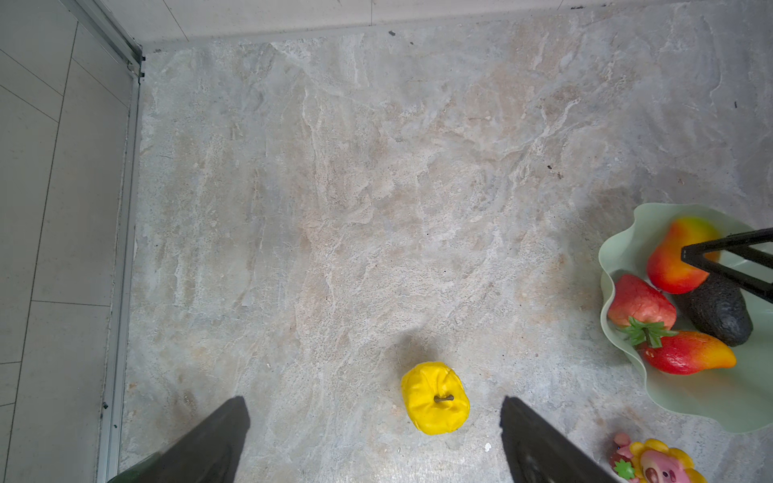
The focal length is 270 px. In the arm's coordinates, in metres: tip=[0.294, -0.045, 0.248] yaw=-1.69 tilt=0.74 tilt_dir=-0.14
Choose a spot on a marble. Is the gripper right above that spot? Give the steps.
Marble: pixel (387, 190)
Where the gripper would land: (370, 351)
Error right in the image ≈ 0.022 m
Error up in the image ≈ 0.194 m
Image right, in the arm's axes = (cos(yaw), sin(yaw)) = (cos(-1.69), sin(-1.69)) = (-0.119, -0.993)
Image up, in the arm's axes = (-sin(yaw), cos(yaw)) = (0.993, -0.119)
Move = error right × image right + error up × image up = 0.022 × (-0.119, -0.993) + 0.194 × (0.993, -0.119) = (0.190, -0.045) m
Target = tip + move = (0.294, -0.045) + (0.190, -0.045) = (0.484, -0.090) m
Distance to move = √(0.190² + (-0.045)²) = 0.195 m
Lined up (within 0.02 m)? 0.195 ≥ 0.02, so no
